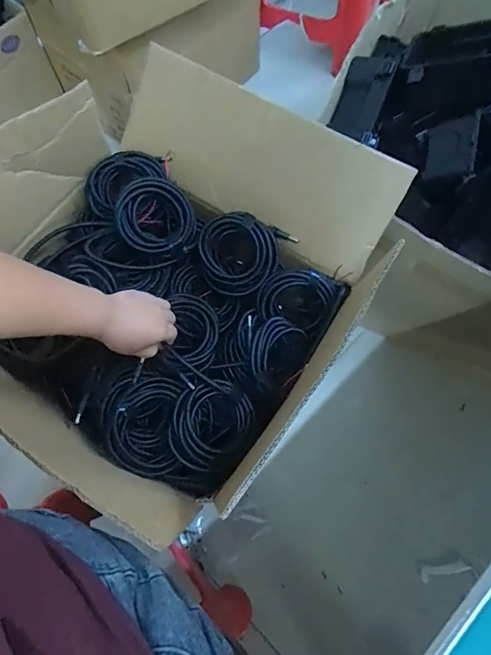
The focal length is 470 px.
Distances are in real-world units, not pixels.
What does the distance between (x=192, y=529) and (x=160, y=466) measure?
1.234ft

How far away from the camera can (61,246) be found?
71.8 cm

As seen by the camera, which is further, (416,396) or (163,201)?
(416,396)

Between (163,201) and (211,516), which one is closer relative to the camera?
(163,201)

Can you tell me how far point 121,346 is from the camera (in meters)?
0.543

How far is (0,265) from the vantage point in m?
0.380

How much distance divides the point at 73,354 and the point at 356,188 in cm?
46.9

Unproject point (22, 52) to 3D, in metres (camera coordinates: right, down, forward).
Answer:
(-0.526, -0.649, 1.098)

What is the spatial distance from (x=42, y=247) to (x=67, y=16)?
596 mm

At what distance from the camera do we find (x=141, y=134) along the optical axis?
2.444 ft

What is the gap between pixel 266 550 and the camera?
925mm

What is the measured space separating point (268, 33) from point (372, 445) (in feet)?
3.621

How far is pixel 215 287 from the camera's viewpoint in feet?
2.297

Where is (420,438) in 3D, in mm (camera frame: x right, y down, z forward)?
(370, 236, 986)

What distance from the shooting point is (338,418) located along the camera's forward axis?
1022 mm

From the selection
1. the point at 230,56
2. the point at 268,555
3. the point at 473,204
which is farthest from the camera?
the point at 230,56

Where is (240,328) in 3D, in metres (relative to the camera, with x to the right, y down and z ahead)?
(-0.008, 0.002, 0.682)

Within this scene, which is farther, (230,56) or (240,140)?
(230,56)

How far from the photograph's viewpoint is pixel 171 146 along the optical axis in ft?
2.386

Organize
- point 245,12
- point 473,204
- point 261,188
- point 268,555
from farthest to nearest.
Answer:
point 245,12, point 268,555, point 261,188, point 473,204

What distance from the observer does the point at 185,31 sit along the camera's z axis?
1.060m

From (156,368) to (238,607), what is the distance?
51.4 cm

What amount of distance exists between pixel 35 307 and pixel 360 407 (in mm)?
780
